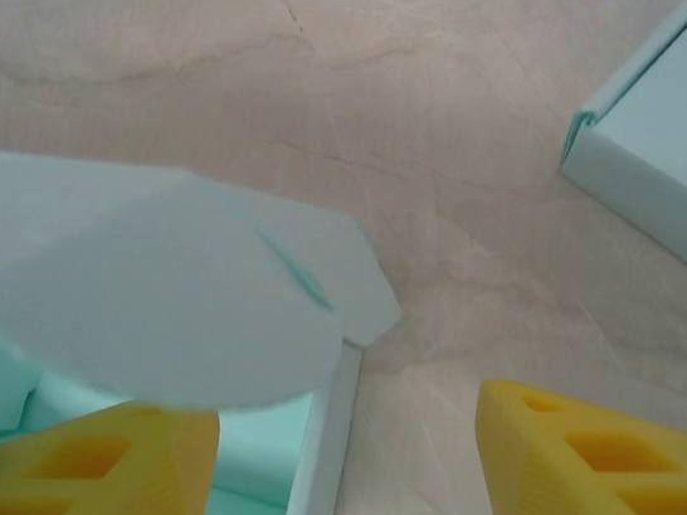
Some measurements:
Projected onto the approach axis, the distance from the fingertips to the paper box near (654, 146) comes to 0.082 m.
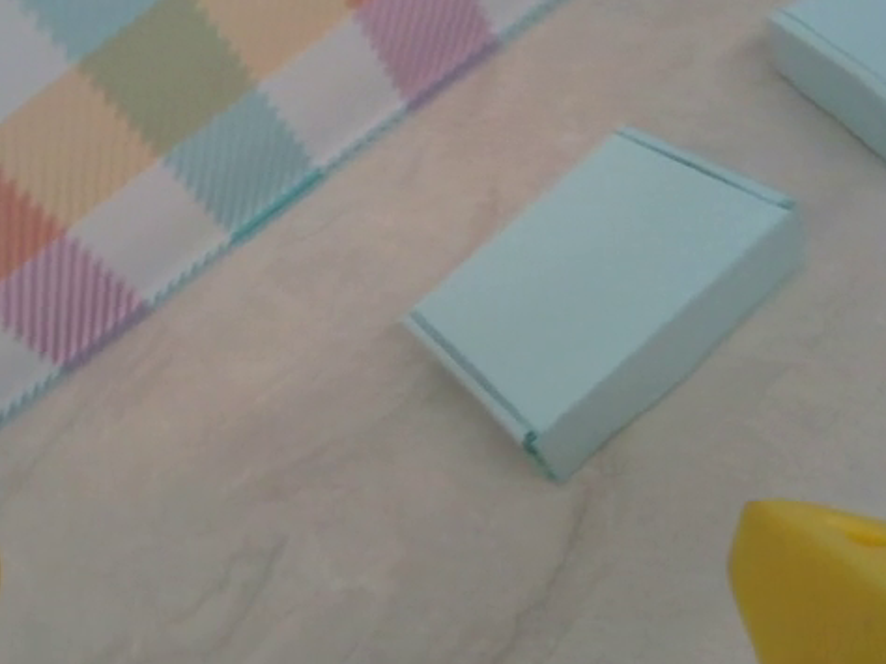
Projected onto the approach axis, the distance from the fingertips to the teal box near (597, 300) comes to 0.214 m.
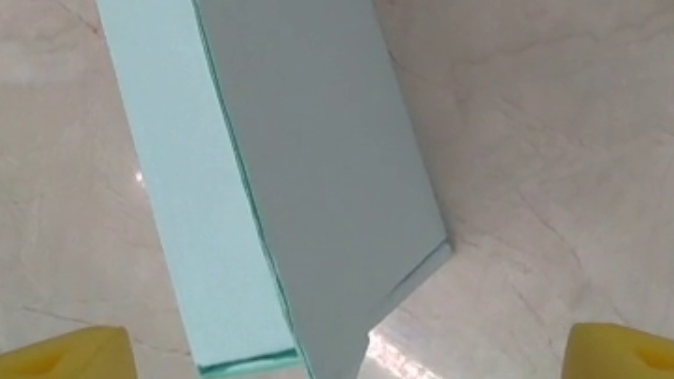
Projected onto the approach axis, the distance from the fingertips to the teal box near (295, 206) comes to 0.066 m.
